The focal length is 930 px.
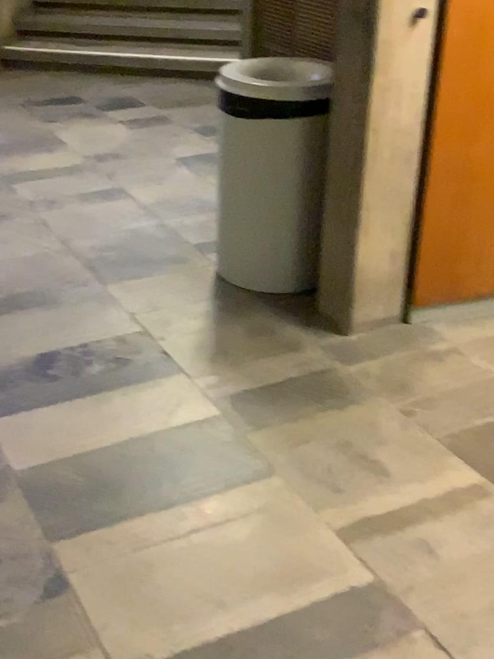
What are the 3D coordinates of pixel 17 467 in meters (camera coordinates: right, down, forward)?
(-0.58, 0.35, 2.36)

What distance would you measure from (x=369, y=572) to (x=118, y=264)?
5.83 ft

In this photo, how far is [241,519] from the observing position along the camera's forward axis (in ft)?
7.26

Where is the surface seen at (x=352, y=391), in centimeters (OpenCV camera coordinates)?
(30, 18, 274)

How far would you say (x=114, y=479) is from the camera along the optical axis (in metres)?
2.33

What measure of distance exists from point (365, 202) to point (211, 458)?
0.93 m

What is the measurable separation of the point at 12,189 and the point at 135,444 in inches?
83.5

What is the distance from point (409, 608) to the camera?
197 centimetres

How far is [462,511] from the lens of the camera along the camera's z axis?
89.5 inches

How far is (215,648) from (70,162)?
3168 millimetres

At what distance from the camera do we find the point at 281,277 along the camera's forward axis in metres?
3.25

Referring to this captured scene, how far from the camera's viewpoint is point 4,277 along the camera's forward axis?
11.0ft

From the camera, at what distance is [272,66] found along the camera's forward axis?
3366 millimetres

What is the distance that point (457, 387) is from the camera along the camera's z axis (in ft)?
9.12

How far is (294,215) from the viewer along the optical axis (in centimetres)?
314

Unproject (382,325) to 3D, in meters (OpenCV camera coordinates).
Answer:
(0.44, -0.01, 3.05)
